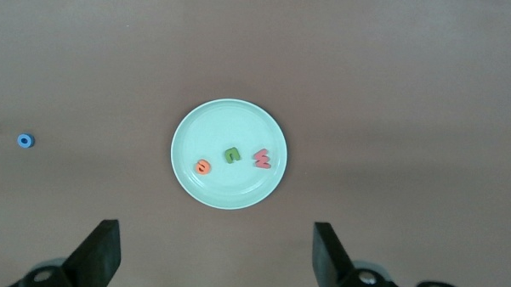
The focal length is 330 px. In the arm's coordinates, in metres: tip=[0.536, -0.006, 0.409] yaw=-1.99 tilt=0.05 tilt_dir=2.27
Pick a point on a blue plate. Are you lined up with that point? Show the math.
Blue plate: pixel (220, 126)
Going straight down, the gripper lands at: (237, 106)
Gap right in the image ≈ -0.030 m
Gap up in the image ≈ -0.034 m
Image right, in the arm's axes = (cos(yaw), sin(yaw)) = (cos(-1.99), sin(-1.99)) = (-0.407, -0.913)
Image up, in the arm's axes = (-sin(yaw), cos(yaw)) = (0.913, -0.407)
Move = gap right * image right + gap up * image up = -0.030 * (-0.407, -0.913) + (-0.034) * (0.913, -0.407) = (-0.019, 0.041) m
Target = tip + move = (0.536, -0.006) + (-0.019, 0.041) = (0.517, 0.035) m
Distance to move = sqrt((-0.019)^2 + 0.041^2) = 0.045 m
Lined up (within 0.02 m)? 0.045 >= 0.02, so no
